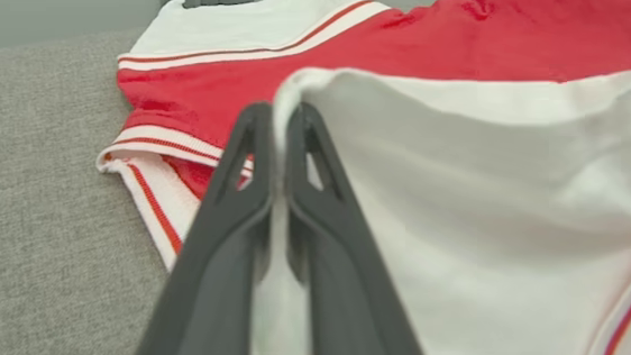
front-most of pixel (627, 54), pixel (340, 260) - Pixel (340, 260).
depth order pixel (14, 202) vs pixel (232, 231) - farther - Pixel (14, 202).
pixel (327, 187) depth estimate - 3.6 inches.
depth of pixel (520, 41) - 12.5 inches.
